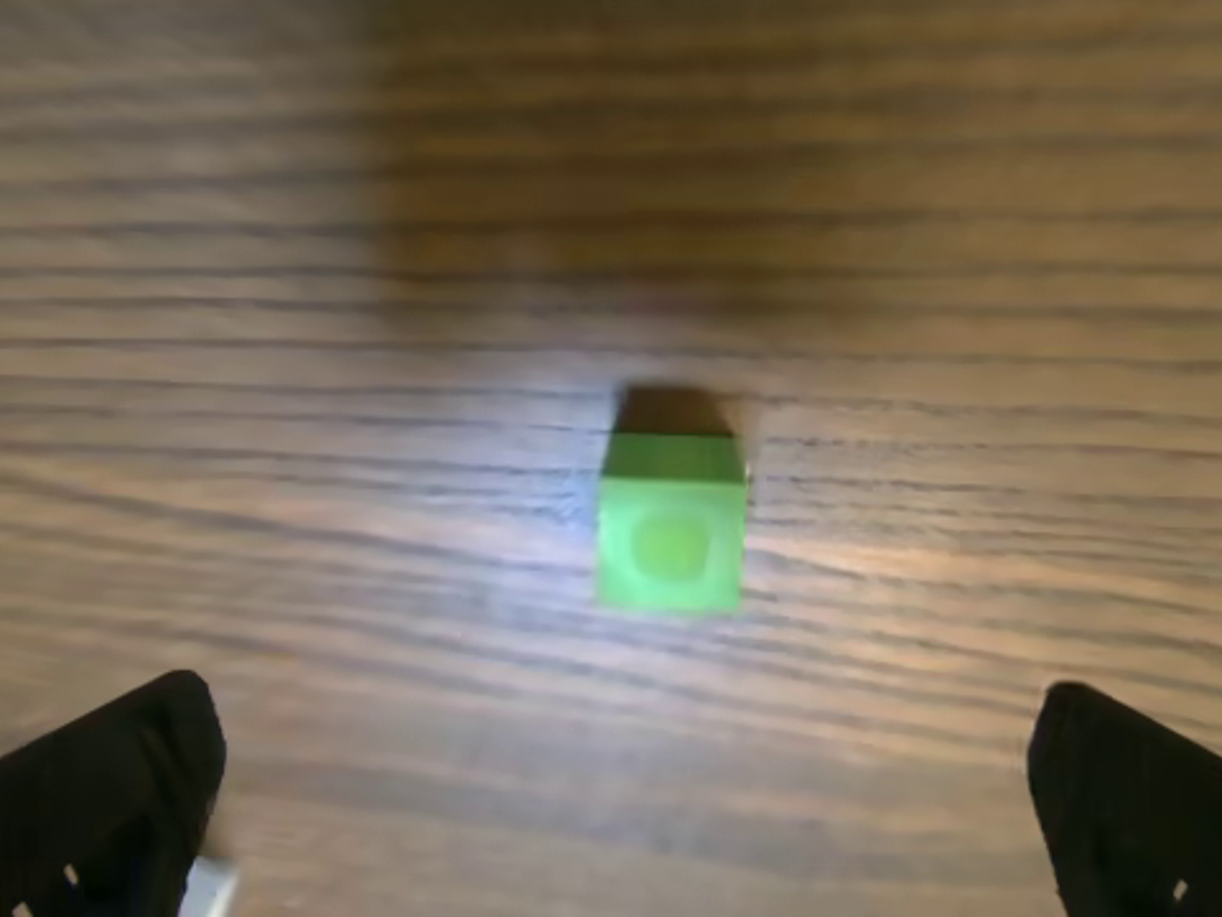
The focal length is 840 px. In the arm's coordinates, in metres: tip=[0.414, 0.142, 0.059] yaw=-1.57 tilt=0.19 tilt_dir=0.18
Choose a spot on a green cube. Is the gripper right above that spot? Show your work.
Green cube: at (670, 526)
Where the gripper would land: (636, 551)
Gap right in the image ~ 0.006 m
Gap up in the image ~ 0.004 m
Image right, in the arm's axes = (cos(yaw), sin(yaw)) = (cos(-1.57), sin(-1.57)) = (0.001, -1.000)
Image up, in the arm's axes = (-sin(yaw), cos(yaw)) = (1.000, 0.001)
Move = gap right * image right + gap up * image up = 0.006 * (0.001, -1.000) + 0.004 * (1.000, 0.001) = (0.004, -0.006) m
Goal = tip + move = (0.414, 0.142) + (0.004, -0.006) = (0.418, 0.136) m
Length of the move = sqrt(0.004**2 + (-0.006)**2) = 0.007 m
Lined up (within 0.02 m)? 0.007 < 0.02, so yes
